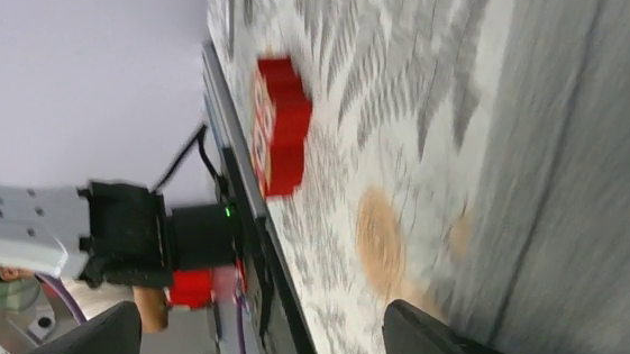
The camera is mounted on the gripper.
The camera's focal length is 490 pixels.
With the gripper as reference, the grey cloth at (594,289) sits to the right.
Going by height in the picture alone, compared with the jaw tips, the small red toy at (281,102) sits higher.
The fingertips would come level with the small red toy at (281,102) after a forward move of 4.9 inches.
